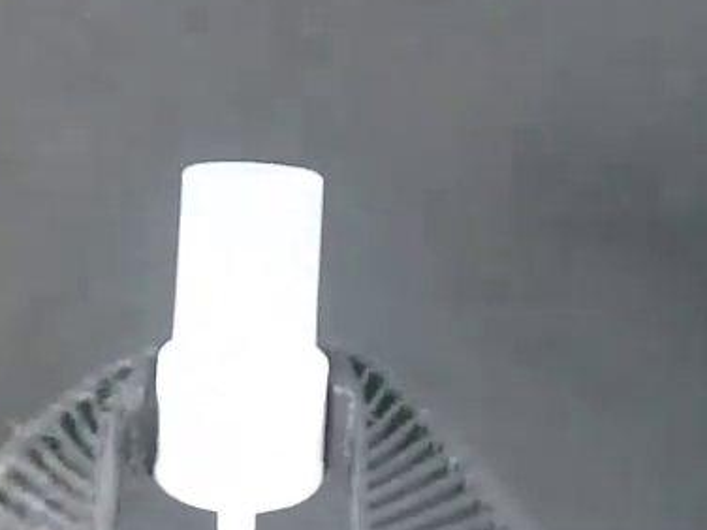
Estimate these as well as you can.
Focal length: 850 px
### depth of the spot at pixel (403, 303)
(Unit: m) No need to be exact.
0.25

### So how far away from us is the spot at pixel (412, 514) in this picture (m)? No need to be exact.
0.10

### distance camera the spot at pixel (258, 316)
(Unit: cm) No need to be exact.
11

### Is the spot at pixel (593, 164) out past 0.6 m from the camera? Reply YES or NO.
NO

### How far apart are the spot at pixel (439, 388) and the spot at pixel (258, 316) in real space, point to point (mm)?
145

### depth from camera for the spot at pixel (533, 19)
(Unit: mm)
262

